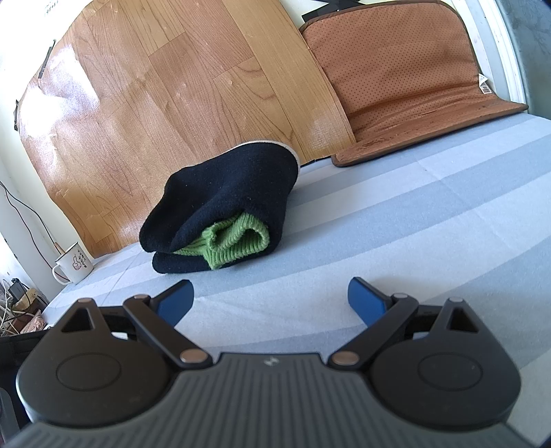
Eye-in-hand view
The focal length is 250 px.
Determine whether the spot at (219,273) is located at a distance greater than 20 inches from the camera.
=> Nope
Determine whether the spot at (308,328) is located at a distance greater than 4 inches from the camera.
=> Yep
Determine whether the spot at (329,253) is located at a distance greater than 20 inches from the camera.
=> Nope
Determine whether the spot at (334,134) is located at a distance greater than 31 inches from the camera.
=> Nope
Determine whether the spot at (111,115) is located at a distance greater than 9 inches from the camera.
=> Yep
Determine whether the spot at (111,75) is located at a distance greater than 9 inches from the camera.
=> Yep
